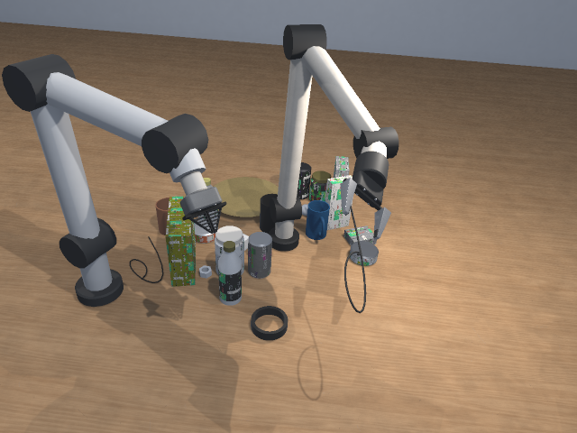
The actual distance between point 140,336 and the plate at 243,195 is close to 0.7 m.
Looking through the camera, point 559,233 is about 1.5 m away.
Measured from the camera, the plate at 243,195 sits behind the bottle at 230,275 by 0.5 m.
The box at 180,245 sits 1.1 m from the camera.
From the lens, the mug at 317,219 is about 1.4 m away.
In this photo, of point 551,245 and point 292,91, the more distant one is point 551,245.
